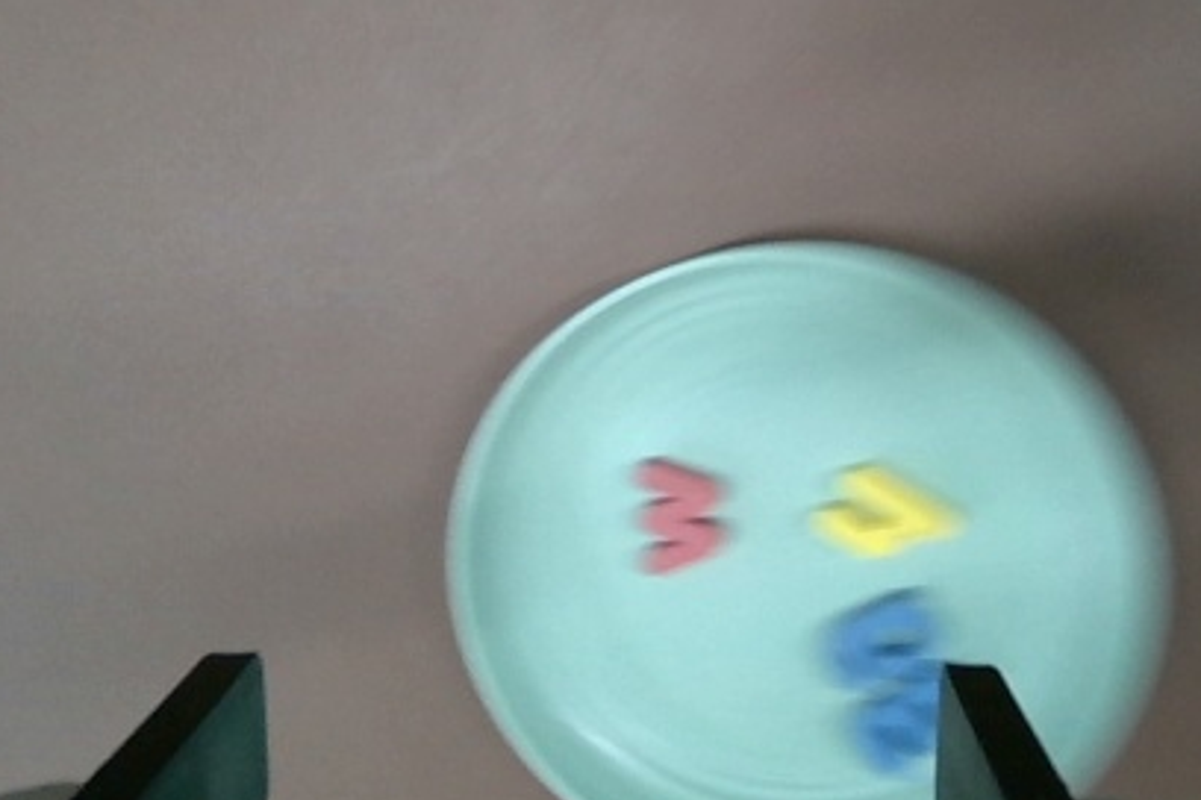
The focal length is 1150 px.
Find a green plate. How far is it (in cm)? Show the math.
Location: (796, 475)
Endpoints: (515, 745), (1098, 385)
Size in the image = √((1098 - 515)² + (745 - 385)²) = 685 px
Physical size ≈ 20.8 cm
Depth = focal length × physical size / size in the image = 1150 × 20.8 / 685 = 34.9 cm
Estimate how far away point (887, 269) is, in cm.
31.4
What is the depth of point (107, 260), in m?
0.371
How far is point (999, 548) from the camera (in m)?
0.342
